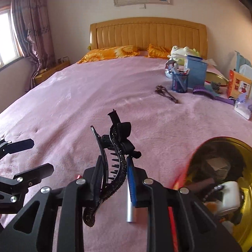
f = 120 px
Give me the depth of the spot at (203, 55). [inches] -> Approximately 46.4 inches
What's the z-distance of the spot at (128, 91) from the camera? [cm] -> Approximately 50.0 centimeters
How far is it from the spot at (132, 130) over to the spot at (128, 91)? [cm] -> Approximately 24.1 centimeters
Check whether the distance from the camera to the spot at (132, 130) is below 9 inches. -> No
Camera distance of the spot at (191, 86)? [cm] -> Approximately 53.9 centimeters
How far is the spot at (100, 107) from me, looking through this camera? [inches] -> Approximately 16.0 inches
